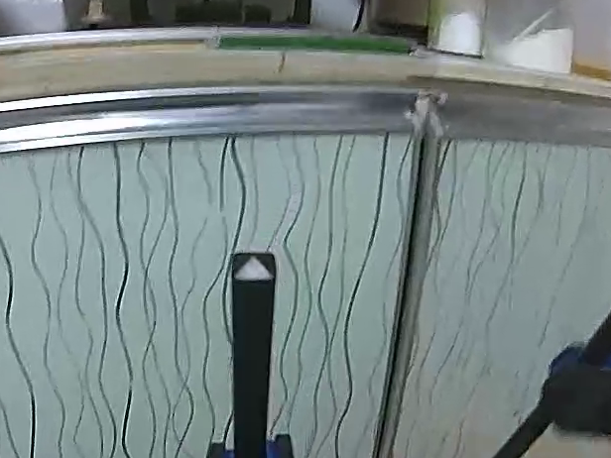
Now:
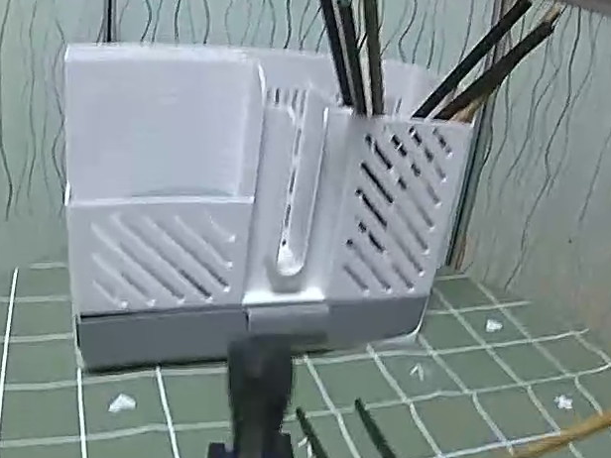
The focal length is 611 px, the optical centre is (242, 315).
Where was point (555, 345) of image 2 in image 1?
out of view
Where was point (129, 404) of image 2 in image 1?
out of view
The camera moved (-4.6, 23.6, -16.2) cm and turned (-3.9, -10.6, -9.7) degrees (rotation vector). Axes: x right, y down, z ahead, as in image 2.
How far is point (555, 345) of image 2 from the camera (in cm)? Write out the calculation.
Match in image 1: out of view, so can't triangulate
Depth ≈ 44.1 cm
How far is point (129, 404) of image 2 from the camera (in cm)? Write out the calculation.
Match in image 1: out of view, so can't triangulate
Depth ≈ 34.5 cm
